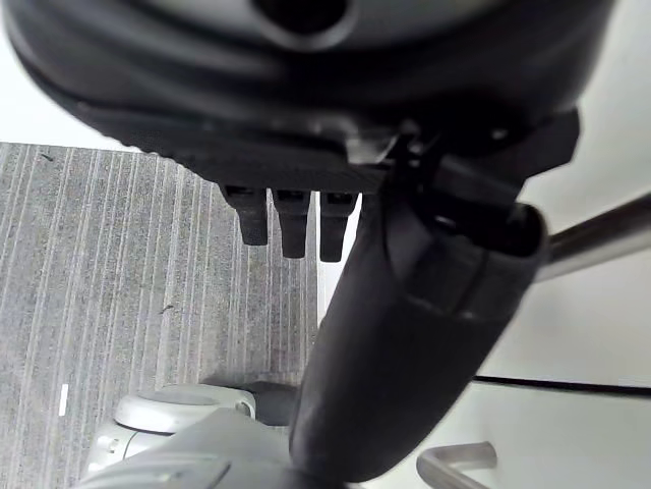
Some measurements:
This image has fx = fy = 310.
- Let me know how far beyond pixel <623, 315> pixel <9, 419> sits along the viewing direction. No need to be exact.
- 43 centimeters
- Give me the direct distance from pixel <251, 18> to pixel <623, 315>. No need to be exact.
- 12 centimeters
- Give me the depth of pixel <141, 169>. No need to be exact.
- 71 centimeters
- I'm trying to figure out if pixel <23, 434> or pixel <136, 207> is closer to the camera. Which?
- Pixel <23, 434>
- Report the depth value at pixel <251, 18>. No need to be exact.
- 4 centimeters
